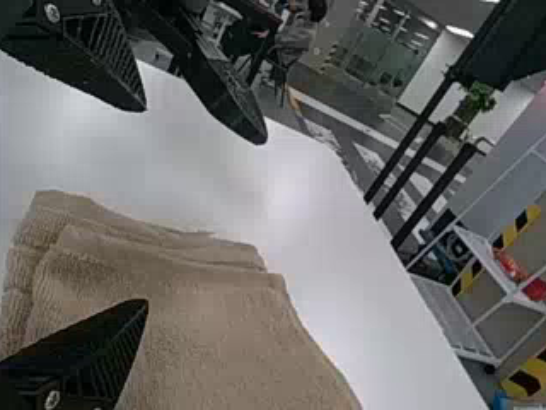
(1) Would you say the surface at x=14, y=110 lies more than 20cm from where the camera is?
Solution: yes
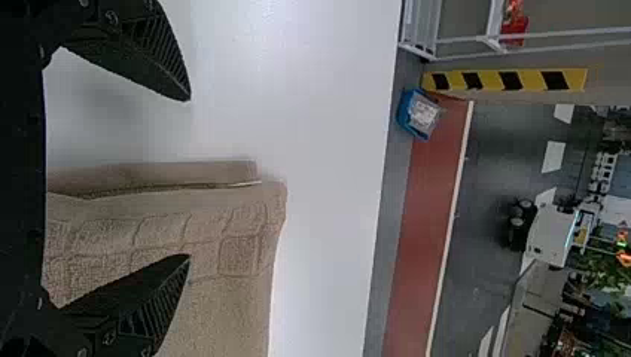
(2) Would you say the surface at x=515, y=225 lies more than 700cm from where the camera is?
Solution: no
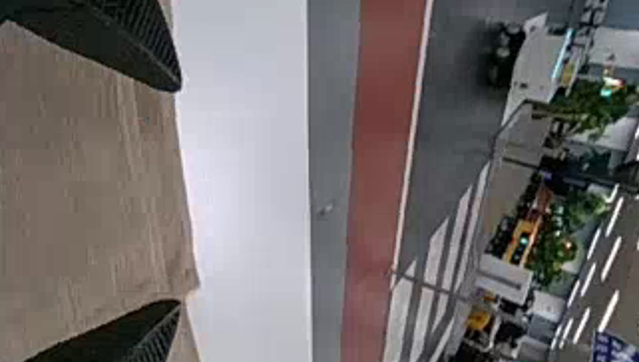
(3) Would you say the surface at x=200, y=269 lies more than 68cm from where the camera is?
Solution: no
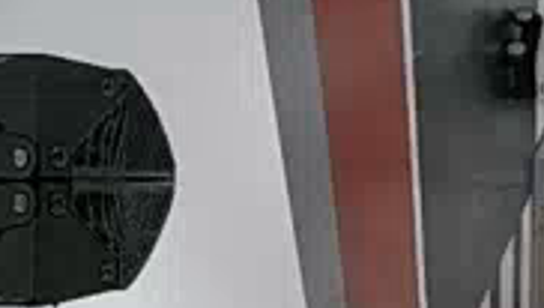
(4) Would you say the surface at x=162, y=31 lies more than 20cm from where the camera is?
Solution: yes
